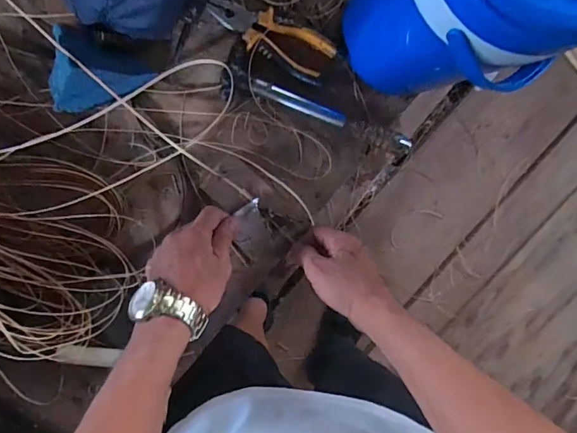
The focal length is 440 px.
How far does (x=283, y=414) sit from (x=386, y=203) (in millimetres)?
900

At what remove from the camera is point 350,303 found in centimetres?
42.5

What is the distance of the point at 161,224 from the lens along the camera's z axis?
52.0 cm

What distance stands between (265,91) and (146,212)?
199 millimetres

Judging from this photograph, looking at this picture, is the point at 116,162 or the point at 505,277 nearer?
the point at 116,162

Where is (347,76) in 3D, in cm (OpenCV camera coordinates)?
(7.0, -16.7, 53.4)

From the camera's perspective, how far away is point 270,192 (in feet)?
1.67

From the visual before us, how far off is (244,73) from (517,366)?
1.28 meters

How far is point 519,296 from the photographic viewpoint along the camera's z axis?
1.35m

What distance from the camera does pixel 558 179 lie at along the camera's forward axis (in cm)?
133.4

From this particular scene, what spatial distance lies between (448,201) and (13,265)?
3.721 ft

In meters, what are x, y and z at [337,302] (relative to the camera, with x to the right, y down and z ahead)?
(0.048, 0.085, 0.432)

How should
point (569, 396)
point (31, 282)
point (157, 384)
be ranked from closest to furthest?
point (157, 384)
point (31, 282)
point (569, 396)

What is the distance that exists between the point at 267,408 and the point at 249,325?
0.52 metres

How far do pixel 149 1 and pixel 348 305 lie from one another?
1.133 feet

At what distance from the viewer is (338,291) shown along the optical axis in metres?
0.43

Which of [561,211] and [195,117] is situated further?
[561,211]

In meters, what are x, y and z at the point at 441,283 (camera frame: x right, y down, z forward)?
(0.452, 0.199, 1.310)

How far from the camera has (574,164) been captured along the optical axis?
134.4 centimetres

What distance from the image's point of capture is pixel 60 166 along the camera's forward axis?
475 mm

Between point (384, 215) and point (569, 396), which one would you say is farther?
point (569, 396)

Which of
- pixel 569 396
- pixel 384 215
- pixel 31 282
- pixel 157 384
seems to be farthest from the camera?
pixel 569 396

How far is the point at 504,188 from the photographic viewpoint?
1312mm
